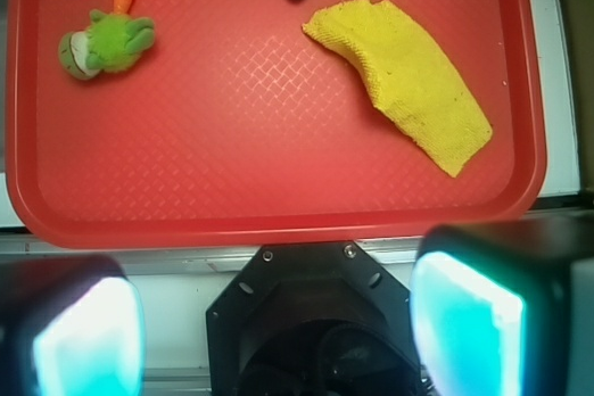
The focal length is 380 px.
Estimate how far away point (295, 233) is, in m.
0.26
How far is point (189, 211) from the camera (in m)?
0.27
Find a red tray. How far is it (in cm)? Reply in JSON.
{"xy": [275, 199], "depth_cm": 27.5}
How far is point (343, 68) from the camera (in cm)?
28.2
